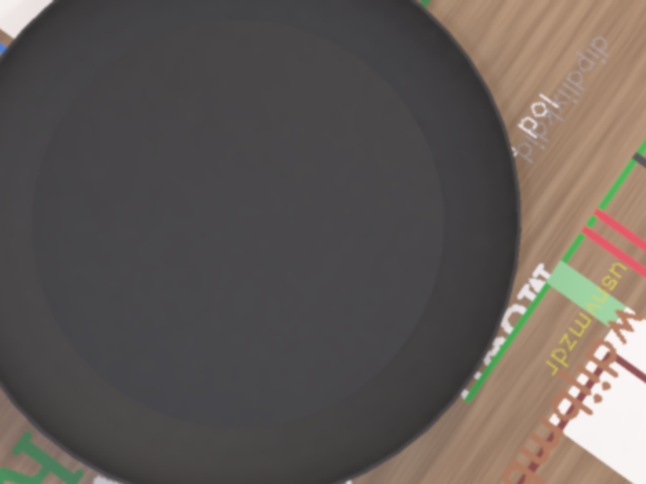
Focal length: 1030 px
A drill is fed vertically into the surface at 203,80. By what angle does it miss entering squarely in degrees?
0
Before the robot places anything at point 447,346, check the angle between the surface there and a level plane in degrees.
32
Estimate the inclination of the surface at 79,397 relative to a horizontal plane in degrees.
29
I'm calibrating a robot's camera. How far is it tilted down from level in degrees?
84
